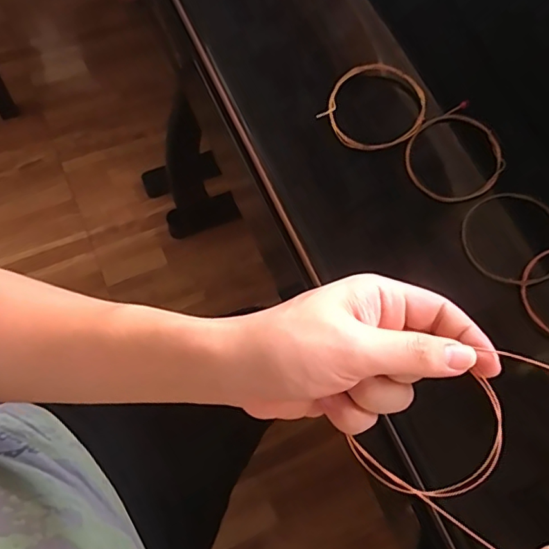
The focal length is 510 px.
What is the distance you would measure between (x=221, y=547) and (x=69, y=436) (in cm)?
62.8

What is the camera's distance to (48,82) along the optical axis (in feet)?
4.407

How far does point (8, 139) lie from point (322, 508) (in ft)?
3.717

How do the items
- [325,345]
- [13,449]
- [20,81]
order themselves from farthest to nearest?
[20,81], [13,449], [325,345]

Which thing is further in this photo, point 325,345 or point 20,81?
point 20,81

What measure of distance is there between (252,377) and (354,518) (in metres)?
0.887

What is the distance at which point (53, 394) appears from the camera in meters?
0.306

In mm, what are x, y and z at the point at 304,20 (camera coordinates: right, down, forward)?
(96, -810, 1657)

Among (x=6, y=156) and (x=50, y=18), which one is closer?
(x=6, y=156)

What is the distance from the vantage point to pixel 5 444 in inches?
16.16

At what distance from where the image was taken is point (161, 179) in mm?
1224

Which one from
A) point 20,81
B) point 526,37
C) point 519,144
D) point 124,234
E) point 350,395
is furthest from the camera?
point 20,81

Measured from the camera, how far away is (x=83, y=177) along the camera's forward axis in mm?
1252

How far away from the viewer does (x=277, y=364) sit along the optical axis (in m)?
0.227

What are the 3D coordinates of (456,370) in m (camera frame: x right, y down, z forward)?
(0.083, 0.044, 0.234)

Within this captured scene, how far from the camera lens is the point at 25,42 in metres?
1.462

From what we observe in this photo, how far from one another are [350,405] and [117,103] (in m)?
1.261

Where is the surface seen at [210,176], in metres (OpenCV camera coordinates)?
(-0.157, -0.236, 1.248)

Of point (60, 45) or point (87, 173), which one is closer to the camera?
point (87, 173)

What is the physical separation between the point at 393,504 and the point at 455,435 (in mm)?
325

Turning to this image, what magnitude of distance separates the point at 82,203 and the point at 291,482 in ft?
2.615

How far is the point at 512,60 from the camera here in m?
0.578

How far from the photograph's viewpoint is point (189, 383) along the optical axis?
26.0cm
